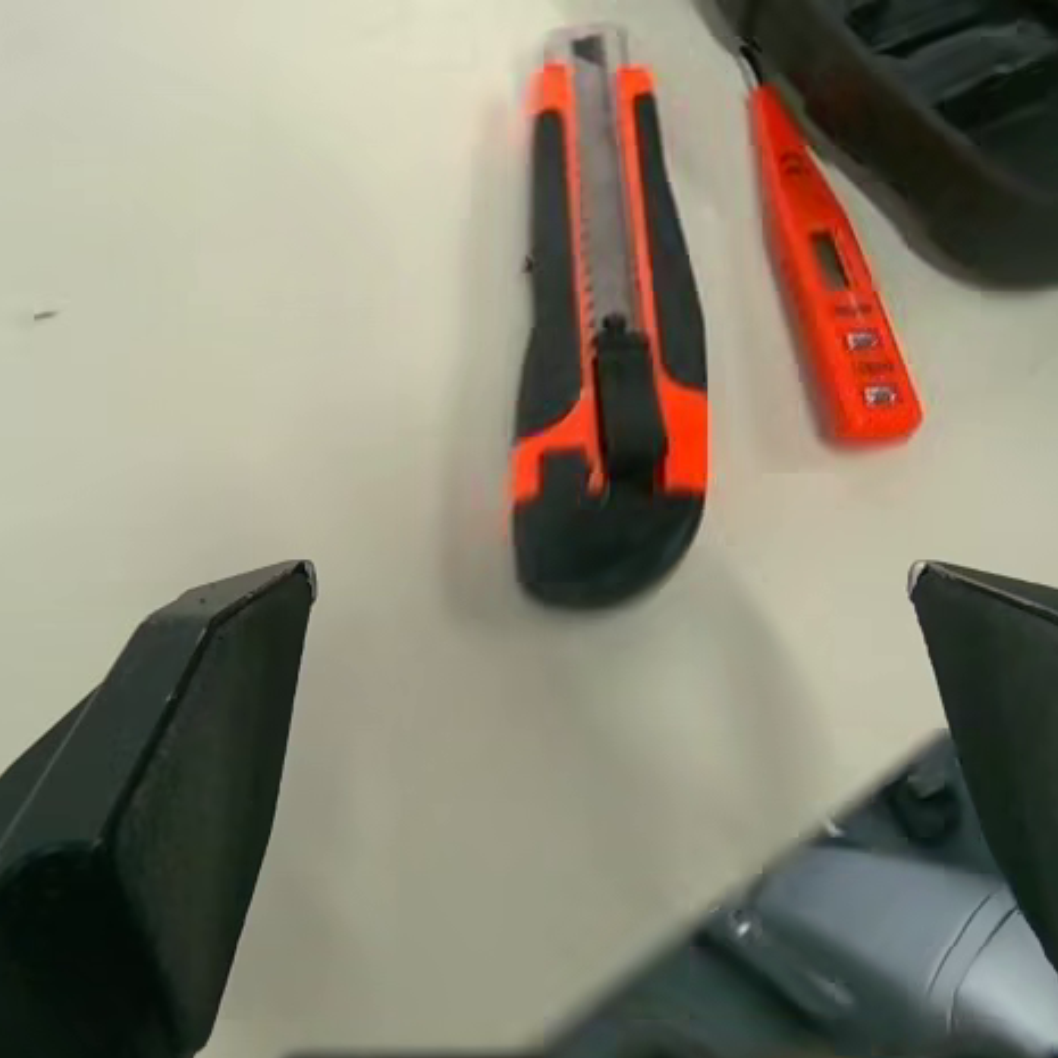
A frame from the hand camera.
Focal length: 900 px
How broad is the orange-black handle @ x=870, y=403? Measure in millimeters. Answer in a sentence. The real-world width of the orange-black handle @ x=870, y=403 is close to 18 mm.
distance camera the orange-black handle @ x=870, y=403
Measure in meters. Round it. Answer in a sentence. The orange-black handle @ x=870, y=403 is at a depth of 0.18 m.
